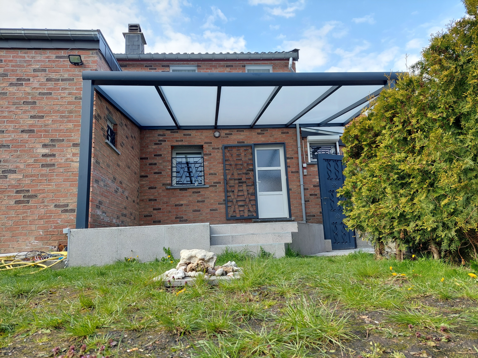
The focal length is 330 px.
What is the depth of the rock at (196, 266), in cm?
227.8
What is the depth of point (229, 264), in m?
2.432
